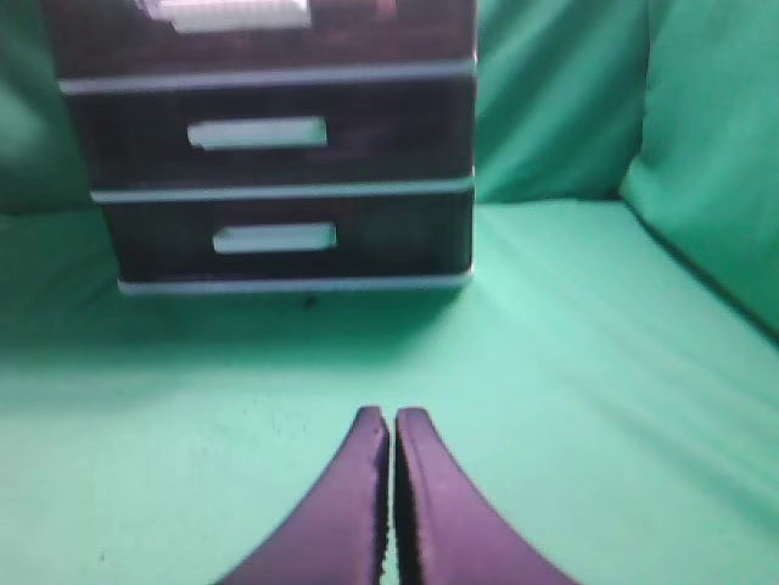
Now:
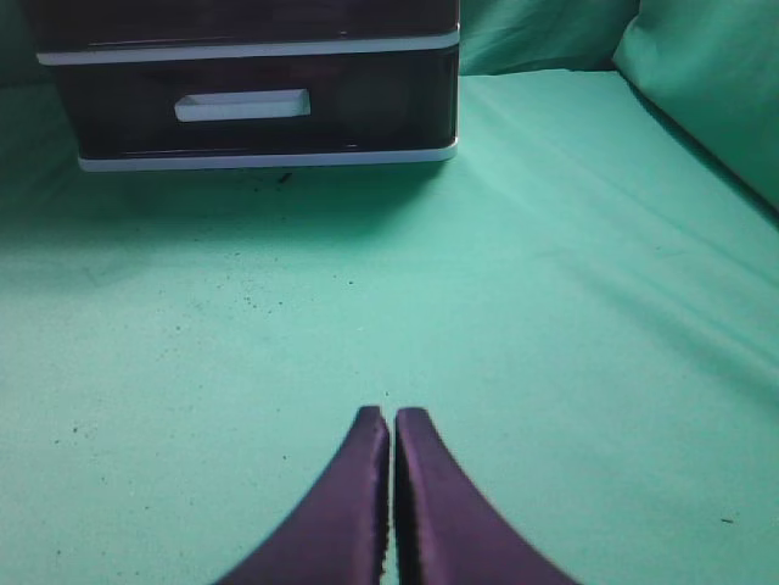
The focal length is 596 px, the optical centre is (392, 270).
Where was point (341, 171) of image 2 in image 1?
[363, 295]
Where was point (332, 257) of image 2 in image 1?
[354, 381]
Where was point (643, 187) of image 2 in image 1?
[652, 315]
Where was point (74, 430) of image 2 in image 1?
[102, 558]
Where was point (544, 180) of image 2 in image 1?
[557, 307]
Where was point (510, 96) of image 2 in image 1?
[522, 225]
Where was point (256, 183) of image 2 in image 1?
[283, 306]
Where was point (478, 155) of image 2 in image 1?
[493, 281]
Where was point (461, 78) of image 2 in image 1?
[476, 210]
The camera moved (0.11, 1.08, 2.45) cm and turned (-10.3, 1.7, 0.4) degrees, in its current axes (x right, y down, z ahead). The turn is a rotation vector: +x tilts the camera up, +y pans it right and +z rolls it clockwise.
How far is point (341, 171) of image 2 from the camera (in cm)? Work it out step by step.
In image 1: (363, 295)
Lens distortion: small
Without the rotation = (363, 295) rotated by (10.3, -1.7, -0.4) degrees = (345, 188)
Parallax in y = 188 - 171 = 17 px
Pixels from centre = 188 - 270 = -82 px
Depth = (focal length * move down - pixels from centre * move ahead) / parallax = (596 * 1.08 - (-82) * 2.45) / 17 = (643.68 - (-200.9)) / 17 = 844.58 / 17 = 49.7 cm
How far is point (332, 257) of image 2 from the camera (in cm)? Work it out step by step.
In image 1: (354, 381)
Lens distortion: small
Without the rotation = (354, 381) rotated by (10.3, -1.7, -0.4) degrees = (337, 273)
Parallax in y = 273 - 257 = 16 px
Pixels from centre = 273 - 270 = 3 px
Depth = (focal length * move down - pixels from centre * move ahead) / parallax = (596 * 1.08 - 3 * 2.45) / 16 = (643.68 - 7.35) / 16 = 636.33 / 16 = 39.8 cm
